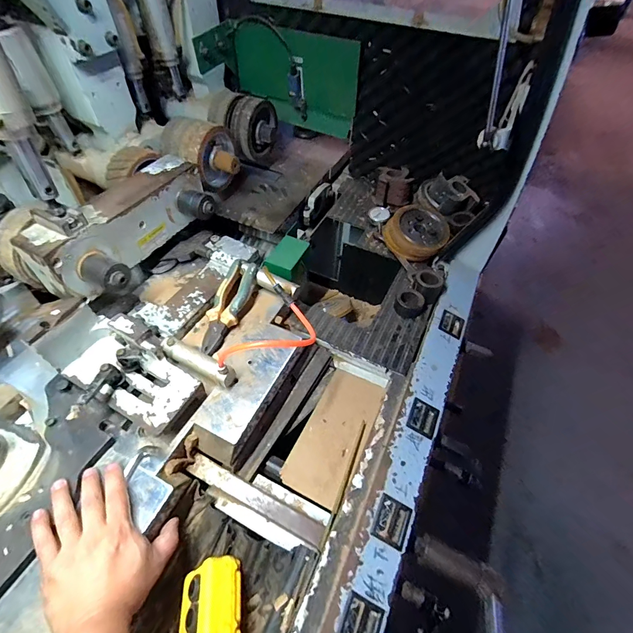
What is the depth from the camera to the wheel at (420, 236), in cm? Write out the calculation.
Edge pixels: (381, 233), (450, 233)
Actual size parallel to the image plane ≈ 16.6 cm
Size in the image = 450 − 381 = 69 px
Focal length ≈ 340 px
Distance from the camera = focal length × actual size ÷ size in the image = 340 × 16.6 ÷ 69 = 81.8 cm
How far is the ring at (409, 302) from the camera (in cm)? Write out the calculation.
Edge pixels: (393, 303), (425, 303)
Actual size parallel to the image plane ≈ 6.8 cm
Size in the image = 425 − 393 = 32 px
Distance from the camera = focal length × actual size ÷ size in the image = 340 × 6.8 ÷ 32 = 72.2 cm
